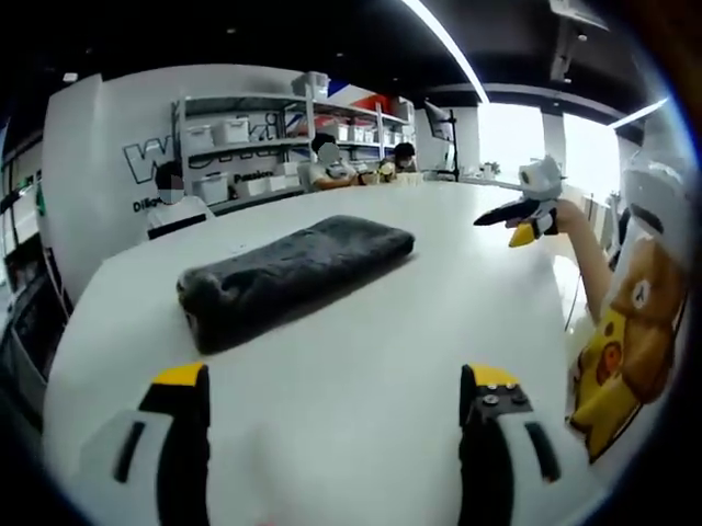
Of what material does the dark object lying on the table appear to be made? It appears to be made of soft fabric.
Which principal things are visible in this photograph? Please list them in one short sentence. The photograph shows a white table, a dark folded cloth, gripper jaws, shelves holding boxes, several people, windows and ceiling lights.
Give me the depth of the spot at pixel <295, 201>. A rough figure will do. Tell me briefly. The spot at pixel <295, 201> sits about 1.1 meters away.
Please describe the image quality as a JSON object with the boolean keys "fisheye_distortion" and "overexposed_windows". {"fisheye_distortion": true, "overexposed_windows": true}
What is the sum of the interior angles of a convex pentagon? The interior angles of a convex pentagon sum to 540 degrees.
How far off is the spot at pixel <256, 172> from whoever took this picture? A rough figure will do. Tell me briefly. 2.5 meters from the camera.
